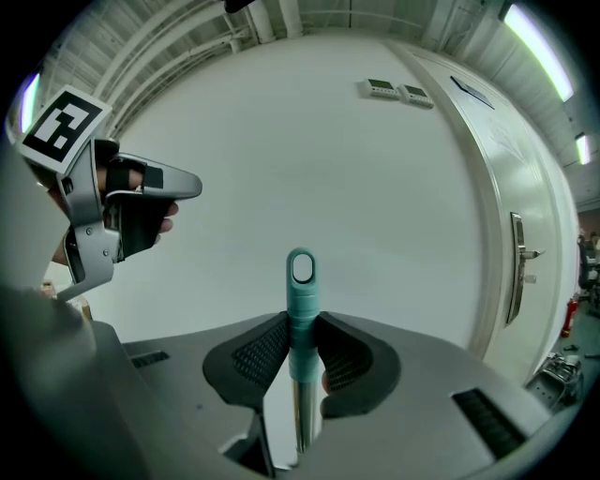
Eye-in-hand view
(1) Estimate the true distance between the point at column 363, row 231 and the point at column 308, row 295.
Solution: 17.6 cm
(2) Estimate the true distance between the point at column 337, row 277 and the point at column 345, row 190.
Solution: 15.3 cm
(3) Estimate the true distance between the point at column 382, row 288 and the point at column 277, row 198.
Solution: 24.5 cm
